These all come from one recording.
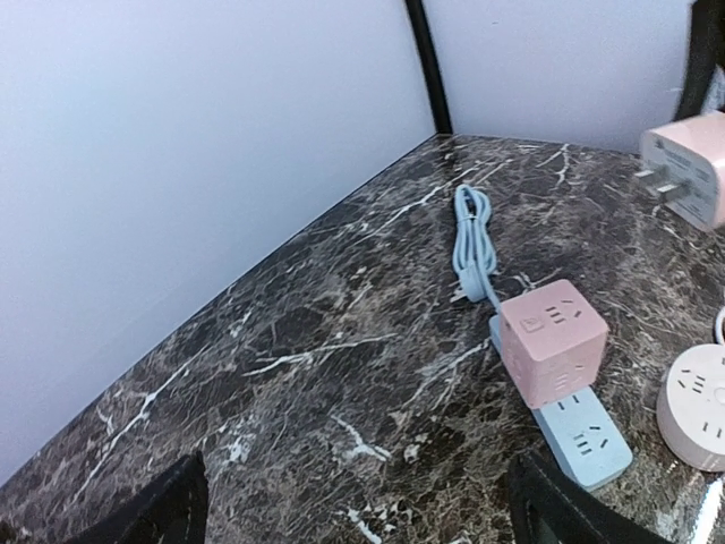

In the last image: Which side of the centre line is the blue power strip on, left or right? right
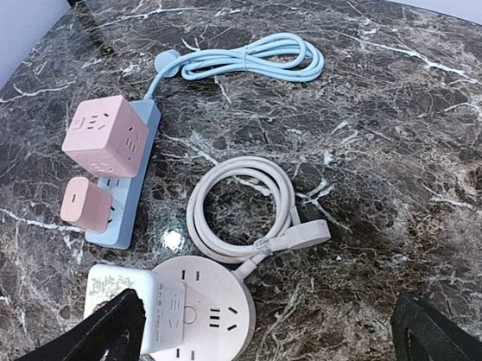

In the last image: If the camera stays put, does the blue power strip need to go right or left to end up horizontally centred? right
